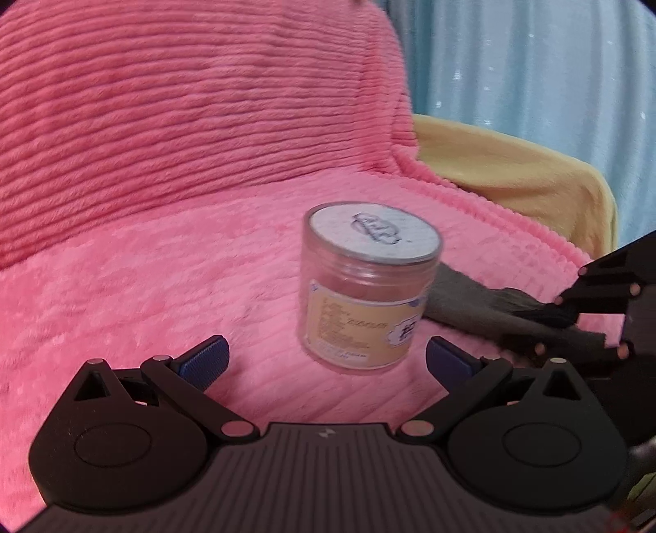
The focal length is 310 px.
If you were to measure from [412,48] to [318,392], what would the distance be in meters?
0.703

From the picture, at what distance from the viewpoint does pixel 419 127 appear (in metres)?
0.539

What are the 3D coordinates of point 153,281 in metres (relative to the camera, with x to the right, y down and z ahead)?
(-0.143, 0.008, 0.220)

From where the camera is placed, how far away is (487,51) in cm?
44.8

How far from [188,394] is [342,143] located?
1.692ft

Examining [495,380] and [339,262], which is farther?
[339,262]

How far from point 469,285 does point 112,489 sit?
25.1 centimetres

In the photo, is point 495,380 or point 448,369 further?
point 448,369

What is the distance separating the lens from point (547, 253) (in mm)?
337

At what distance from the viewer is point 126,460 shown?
4.2 cm

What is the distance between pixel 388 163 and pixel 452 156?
0.127m

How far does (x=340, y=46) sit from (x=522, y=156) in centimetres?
36.2

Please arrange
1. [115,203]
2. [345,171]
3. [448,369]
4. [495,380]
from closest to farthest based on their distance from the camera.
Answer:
[495,380] < [448,369] < [115,203] < [345,171]

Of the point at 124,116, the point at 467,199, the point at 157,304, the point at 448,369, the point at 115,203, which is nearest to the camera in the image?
the point at 448,369

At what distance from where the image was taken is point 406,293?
141 millimetres

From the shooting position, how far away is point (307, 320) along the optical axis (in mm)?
167

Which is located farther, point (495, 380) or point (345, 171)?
point (345, 171)

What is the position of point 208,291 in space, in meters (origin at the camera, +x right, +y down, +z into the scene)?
(-0.090, 0.016, 0.216)

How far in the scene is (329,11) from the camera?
0.367 metres

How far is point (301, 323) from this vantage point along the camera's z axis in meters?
0.177

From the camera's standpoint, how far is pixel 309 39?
1.191 feet

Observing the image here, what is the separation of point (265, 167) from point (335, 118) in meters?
0.164

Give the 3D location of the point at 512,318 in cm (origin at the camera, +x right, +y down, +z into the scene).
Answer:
(12.5, 3.2, 17.9)
